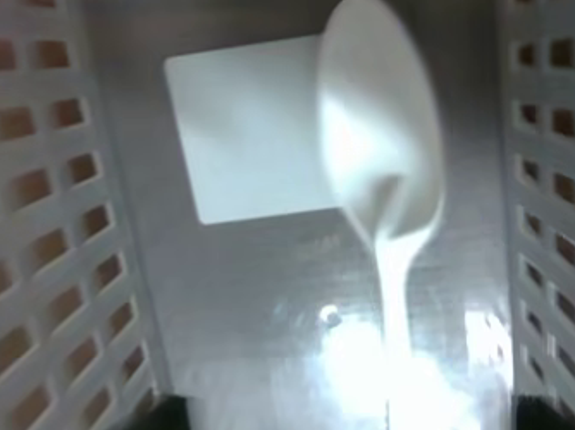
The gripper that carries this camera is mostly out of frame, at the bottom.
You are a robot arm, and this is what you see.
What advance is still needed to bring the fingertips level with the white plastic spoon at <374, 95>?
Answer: For the fingertips to be even with the white plastic spoon at <374, 95>, the arm must advance 7.2cm.
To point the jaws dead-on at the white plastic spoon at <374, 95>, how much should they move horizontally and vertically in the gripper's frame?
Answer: To center the white plastic spoon at <374, 95> on the tool axis, the gripper moves 0.8cm to the right and 4.0cm up.
